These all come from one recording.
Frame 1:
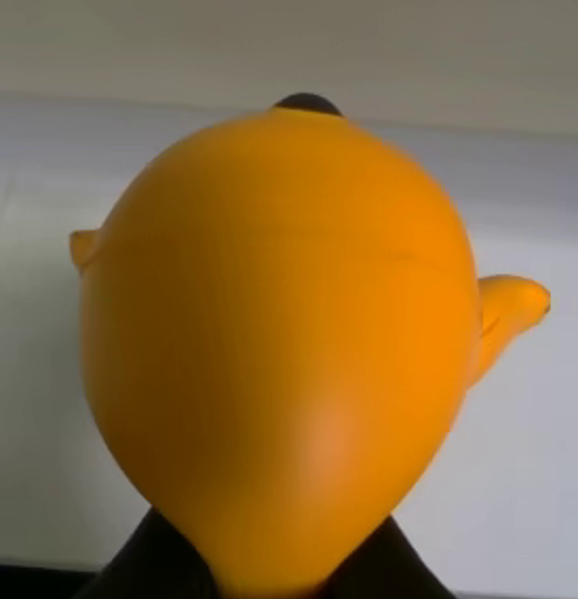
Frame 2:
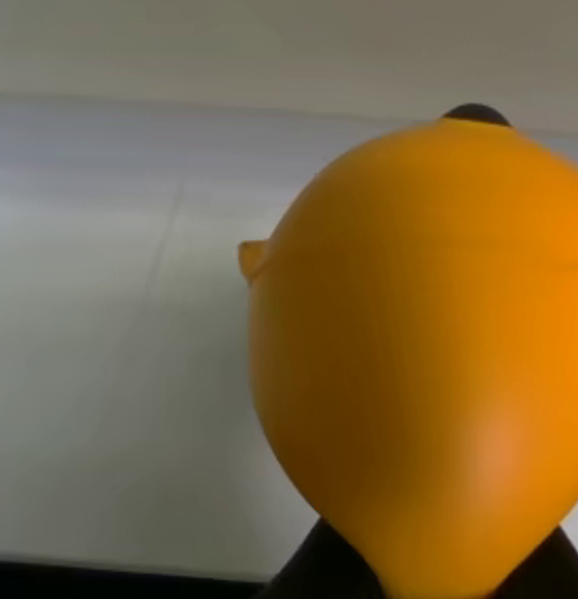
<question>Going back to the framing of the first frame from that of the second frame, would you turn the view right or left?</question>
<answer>right</answer>
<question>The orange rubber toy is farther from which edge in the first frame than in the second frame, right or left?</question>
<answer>right</answer>
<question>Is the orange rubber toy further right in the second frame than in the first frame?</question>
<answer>yes</answer>
